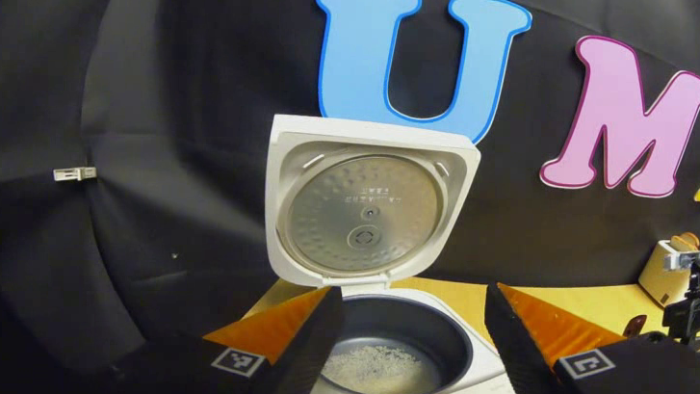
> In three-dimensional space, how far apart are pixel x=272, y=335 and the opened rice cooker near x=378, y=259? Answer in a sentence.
In the real scene, pixel x=272, y=335 and the opened rice cooker near x=378, y=259 are separated by 319 millimeters, point to point.
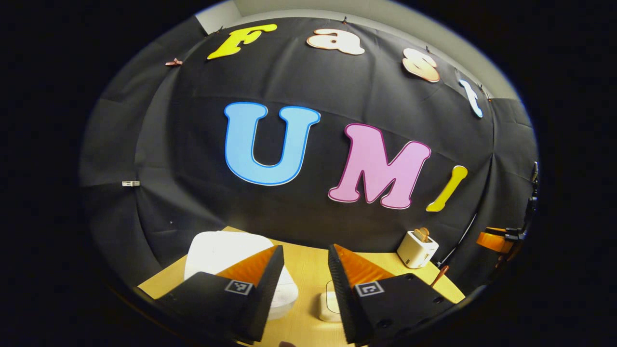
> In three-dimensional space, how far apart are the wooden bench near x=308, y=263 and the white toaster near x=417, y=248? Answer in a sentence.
In the real scene, the wooden bench near x=308, y=263 and the white toaster near x=417, y=248 are separated by 512 millimeters, point to point.
